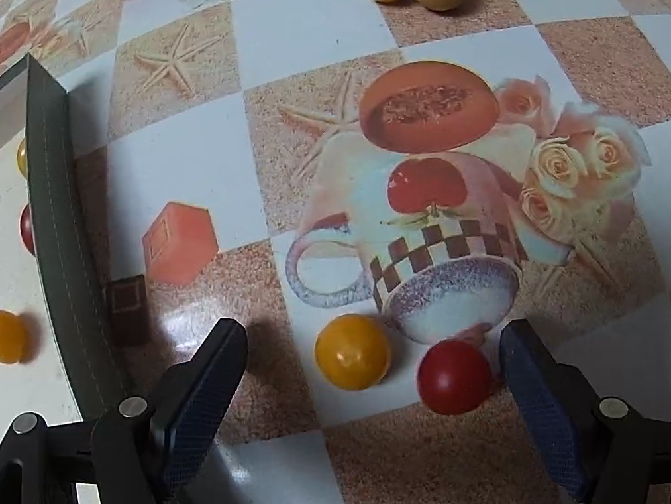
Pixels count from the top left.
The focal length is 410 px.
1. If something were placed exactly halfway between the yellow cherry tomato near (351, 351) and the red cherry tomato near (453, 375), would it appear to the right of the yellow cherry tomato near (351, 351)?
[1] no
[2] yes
2
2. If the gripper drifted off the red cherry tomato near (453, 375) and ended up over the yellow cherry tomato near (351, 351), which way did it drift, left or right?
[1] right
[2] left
2
